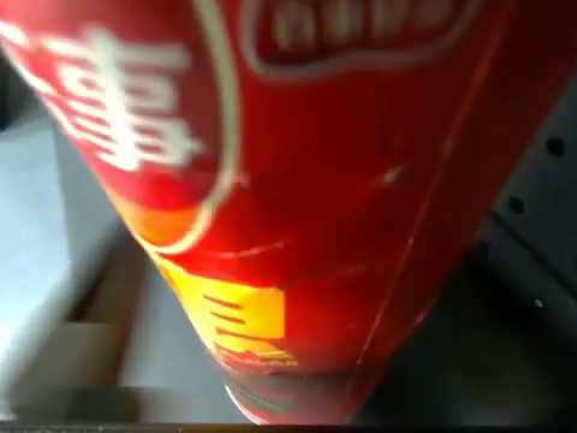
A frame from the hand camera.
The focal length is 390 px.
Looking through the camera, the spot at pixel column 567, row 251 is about 12.1 cm away.
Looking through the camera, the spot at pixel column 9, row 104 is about 29.3 cm away.
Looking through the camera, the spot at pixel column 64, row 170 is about 25.3 cm away.
